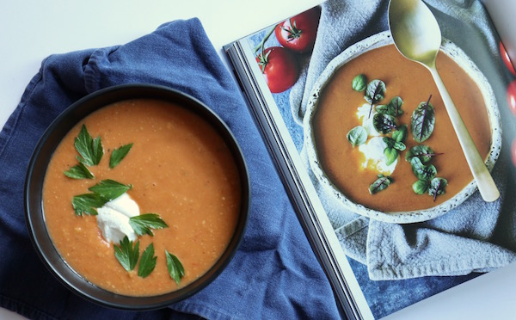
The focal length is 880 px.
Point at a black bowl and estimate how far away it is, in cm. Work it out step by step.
Position in the image: (39, 177)
Endpoints: (96, 301), (144, 84)
Apparent size = sqrt((144 - 96)^2 + (301 - 84)^2) = 222 px
Real size: about 16.3 cm
Distance from the camera = focal length * real size / apparent size = 880 * 16.3 / 222 = 64.6 cm
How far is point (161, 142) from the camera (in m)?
0.652
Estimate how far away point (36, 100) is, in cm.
69.8
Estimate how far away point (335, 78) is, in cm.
72.4
